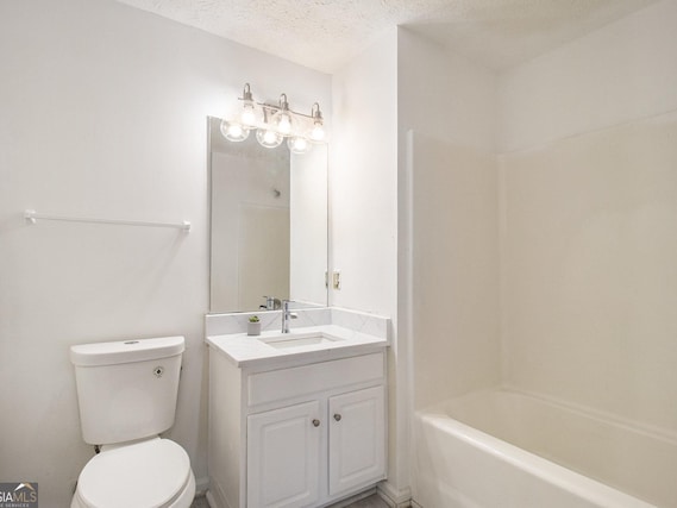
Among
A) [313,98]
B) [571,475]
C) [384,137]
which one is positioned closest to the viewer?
[571,475]

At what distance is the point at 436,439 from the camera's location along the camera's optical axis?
5.77 ft

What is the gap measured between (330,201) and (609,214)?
60.7 inches

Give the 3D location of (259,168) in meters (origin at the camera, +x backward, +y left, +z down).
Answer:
(-2.19, 0.46, -0.51)

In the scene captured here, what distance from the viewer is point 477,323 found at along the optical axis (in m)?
2.19

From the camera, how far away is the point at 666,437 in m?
1.63

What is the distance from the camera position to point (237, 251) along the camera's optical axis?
2089mm

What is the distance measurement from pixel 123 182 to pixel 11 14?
0.79m

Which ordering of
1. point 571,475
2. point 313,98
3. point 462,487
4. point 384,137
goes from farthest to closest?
1. point 313,98
2. point 384,137
3. point 462,487
4. point 571,475

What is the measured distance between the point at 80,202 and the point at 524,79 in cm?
255

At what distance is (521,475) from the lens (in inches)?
54.3

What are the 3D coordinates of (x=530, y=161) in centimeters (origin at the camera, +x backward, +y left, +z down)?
(-222, -116, -56)

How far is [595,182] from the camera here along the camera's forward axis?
1.93 meters

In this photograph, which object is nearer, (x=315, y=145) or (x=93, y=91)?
(x=93, y=91)

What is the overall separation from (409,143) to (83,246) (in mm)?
1652

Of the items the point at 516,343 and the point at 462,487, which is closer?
the point at 462,487

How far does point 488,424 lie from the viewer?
212 cm

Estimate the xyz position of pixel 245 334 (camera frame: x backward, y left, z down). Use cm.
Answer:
(-203, 51, 44)

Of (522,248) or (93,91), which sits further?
(522,248)

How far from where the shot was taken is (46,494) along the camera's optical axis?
5.29ft

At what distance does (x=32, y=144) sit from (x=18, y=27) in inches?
19.5

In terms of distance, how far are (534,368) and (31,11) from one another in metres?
3.10

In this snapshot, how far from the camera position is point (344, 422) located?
179 cm
